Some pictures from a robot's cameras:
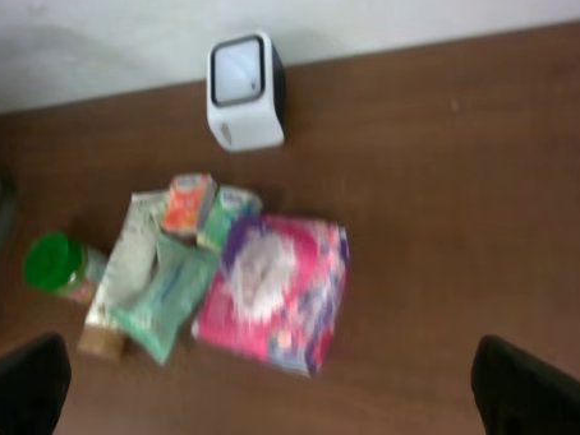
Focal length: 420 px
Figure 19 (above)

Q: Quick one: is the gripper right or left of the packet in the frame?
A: Right.
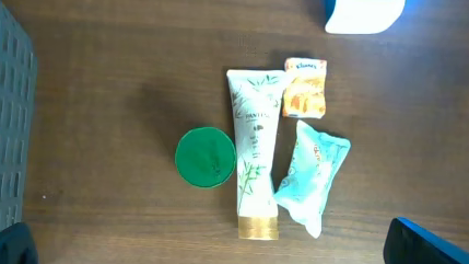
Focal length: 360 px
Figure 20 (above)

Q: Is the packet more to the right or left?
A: Right.
